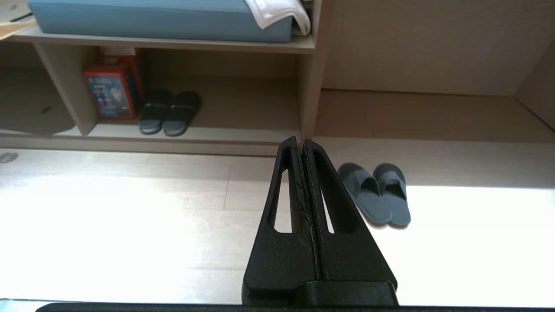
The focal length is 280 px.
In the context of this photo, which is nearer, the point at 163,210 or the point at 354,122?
the point at 163,210

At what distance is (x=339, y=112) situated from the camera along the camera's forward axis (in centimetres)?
130.9

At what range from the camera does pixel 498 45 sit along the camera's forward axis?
1303 millimetres

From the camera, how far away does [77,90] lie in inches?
37.26

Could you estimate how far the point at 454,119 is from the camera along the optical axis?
1314mm

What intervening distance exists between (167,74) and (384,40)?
1038 mm

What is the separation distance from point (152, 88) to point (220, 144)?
480 mm

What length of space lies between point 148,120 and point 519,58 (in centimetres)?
172.4

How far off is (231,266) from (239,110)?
0.641m

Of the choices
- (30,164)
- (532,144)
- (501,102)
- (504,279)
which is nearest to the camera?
(504,279)

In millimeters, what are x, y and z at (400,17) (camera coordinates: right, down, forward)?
(539, -612, 1228)

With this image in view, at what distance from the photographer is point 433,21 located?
123.5 cm

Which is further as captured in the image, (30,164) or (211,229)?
(30,164)

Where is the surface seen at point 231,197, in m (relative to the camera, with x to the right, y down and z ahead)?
(-0.157, 0.139, 0.930)

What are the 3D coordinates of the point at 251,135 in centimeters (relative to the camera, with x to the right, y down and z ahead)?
(-10.3, -7.5, 105.2)

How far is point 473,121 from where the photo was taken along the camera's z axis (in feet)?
4.297

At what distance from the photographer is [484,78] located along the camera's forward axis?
4.659 feet

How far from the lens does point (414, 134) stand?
122.0 centimetres

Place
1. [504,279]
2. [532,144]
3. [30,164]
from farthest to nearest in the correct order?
1. [532,144]
2. [30,164]
3. [504,279]

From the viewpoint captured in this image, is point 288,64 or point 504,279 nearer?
point 504,279

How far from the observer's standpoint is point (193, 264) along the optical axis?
29.78 inches

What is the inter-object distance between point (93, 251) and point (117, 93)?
55.5 centimetres

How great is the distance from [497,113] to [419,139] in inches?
20.51
